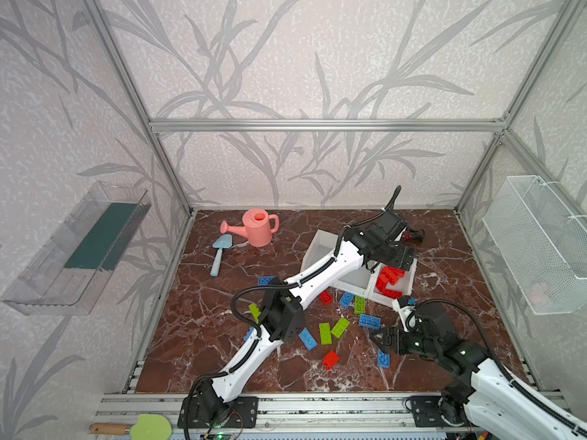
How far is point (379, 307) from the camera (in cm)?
94.3
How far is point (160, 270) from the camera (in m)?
1.070
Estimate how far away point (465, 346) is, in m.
0.610
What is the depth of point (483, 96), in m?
0.910
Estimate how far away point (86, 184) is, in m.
0.726
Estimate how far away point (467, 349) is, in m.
0.603
